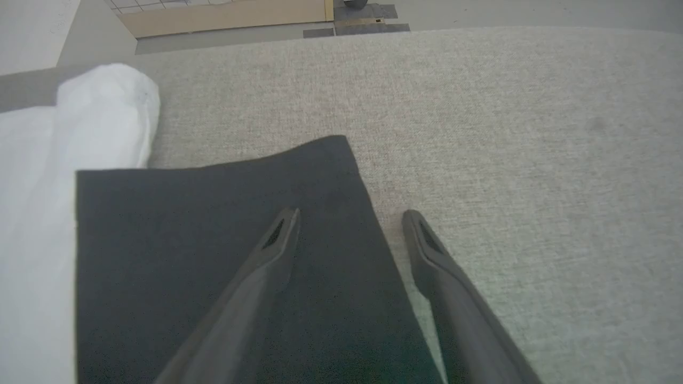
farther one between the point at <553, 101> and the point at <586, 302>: the point at <553, 101>
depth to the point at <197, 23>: 58.8 cm
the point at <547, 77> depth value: 13.0 cm
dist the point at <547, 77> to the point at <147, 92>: 19.3 cm
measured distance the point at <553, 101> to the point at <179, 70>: 18.9 cm
